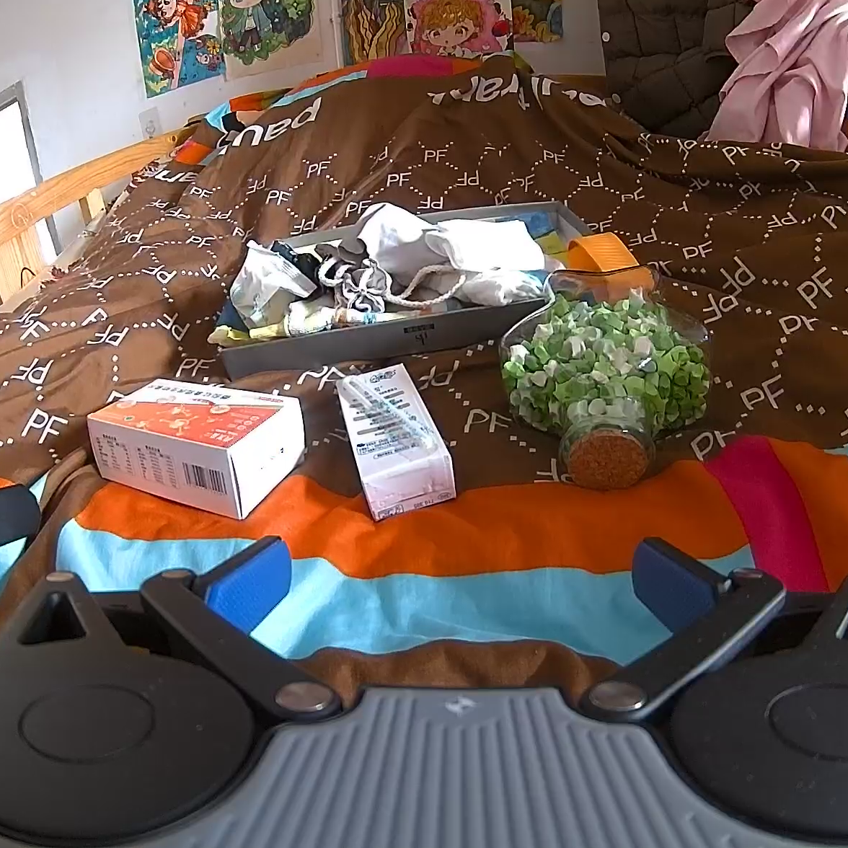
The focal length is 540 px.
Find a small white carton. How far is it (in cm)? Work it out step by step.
Location: (398, 445)
Opposite edges: (352, 451), (436, 428)
Size in the image = sqrt((436 - 352)**2 + (451 - 428)**2) = 87 px
Real size ~ 5.2 cm
Depth = focal length * real size / size in the image = 540 * 5.2 / 87 = 32.3 cm
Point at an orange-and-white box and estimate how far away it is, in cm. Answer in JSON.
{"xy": [194, 445], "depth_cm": 26.7}
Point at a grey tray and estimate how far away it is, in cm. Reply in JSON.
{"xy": [339, 351], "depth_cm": 41.3}
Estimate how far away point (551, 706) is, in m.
0.052
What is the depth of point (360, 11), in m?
0.996
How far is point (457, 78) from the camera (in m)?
0.766
